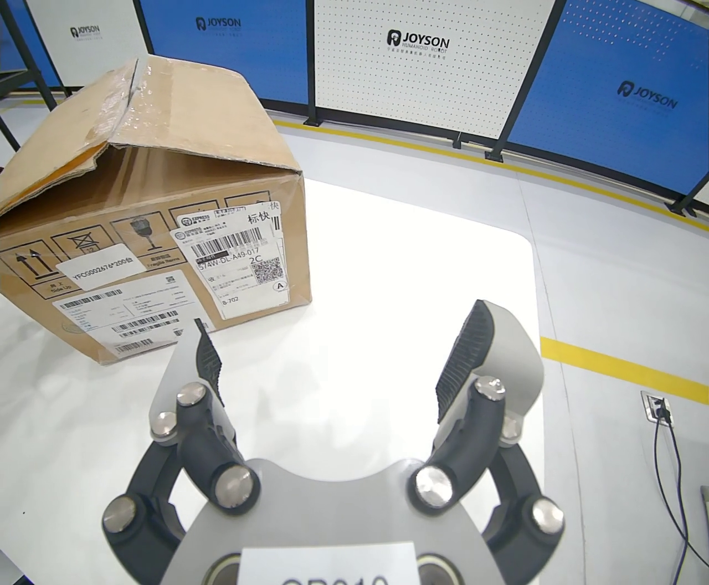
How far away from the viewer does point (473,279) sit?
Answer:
36.2 cm
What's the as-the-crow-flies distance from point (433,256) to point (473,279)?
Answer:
6.4 cm
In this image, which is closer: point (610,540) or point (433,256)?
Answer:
point (433,256)
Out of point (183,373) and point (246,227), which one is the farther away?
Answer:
point (246,227)
